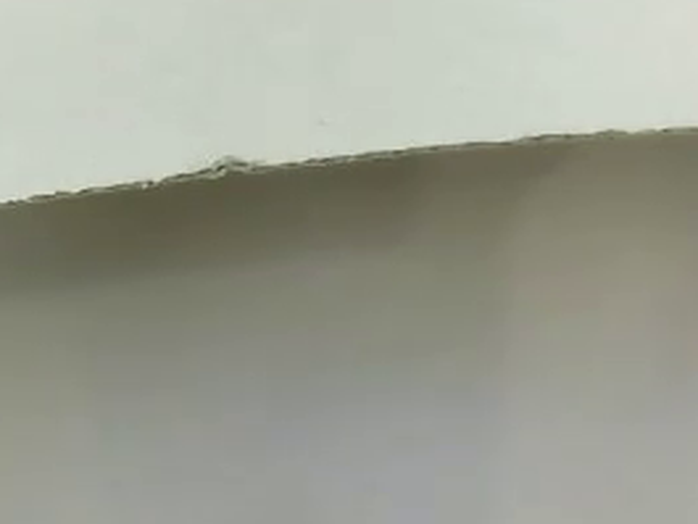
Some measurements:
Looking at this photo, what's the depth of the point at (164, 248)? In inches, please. Somewhere near 12.2 inches.
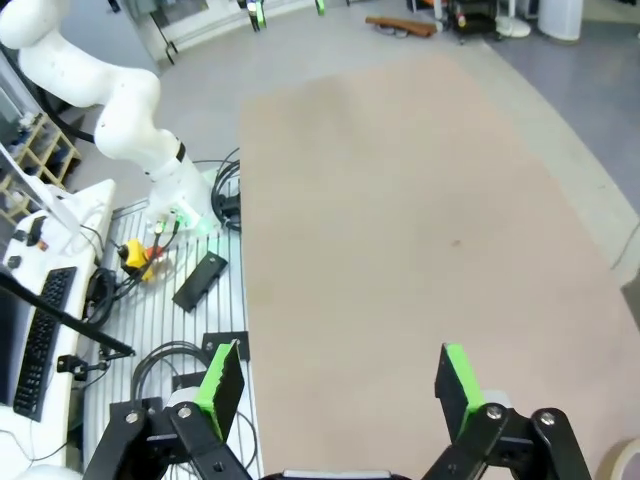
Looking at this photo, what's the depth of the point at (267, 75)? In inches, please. Somewhere near 106.7 inches.
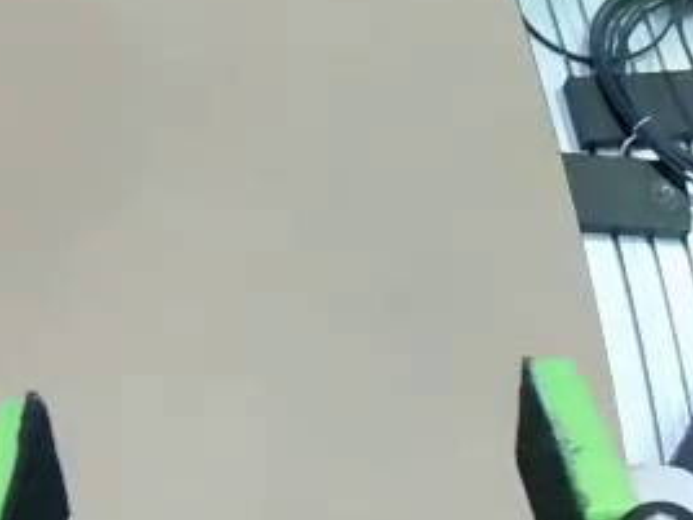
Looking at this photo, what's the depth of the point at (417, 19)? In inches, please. Somewhere near 23.2 inches.
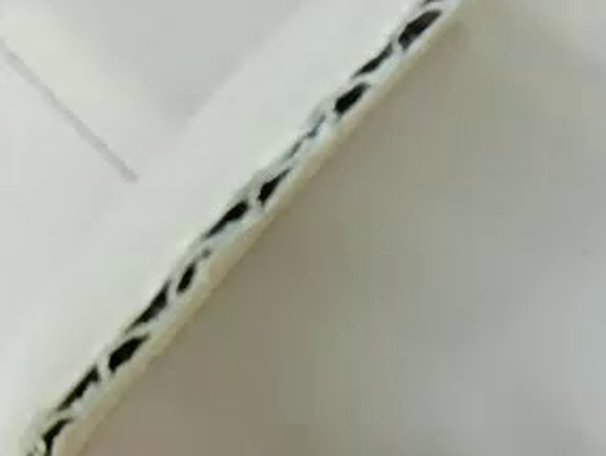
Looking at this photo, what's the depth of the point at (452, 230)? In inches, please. Somewhere near 10.2 inches.
